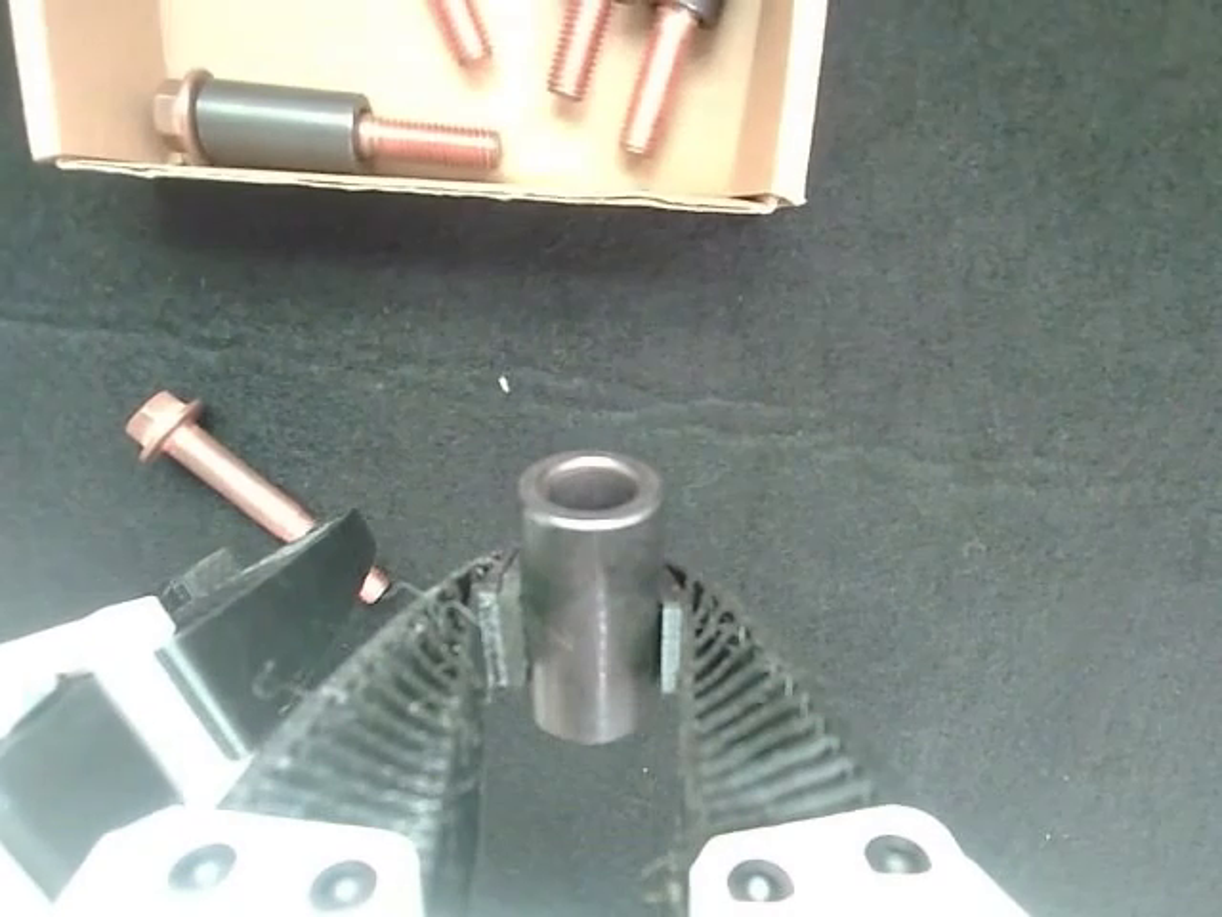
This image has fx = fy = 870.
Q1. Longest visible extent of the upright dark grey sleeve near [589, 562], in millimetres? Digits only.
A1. 42

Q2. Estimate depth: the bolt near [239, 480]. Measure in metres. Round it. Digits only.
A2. 0.22

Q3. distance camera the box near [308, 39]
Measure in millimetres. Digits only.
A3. 192

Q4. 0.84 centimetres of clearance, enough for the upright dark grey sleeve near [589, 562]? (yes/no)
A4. no

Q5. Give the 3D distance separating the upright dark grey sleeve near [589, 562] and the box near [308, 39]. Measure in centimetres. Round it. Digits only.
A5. 15

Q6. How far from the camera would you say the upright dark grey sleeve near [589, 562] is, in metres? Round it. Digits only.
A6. 0.11

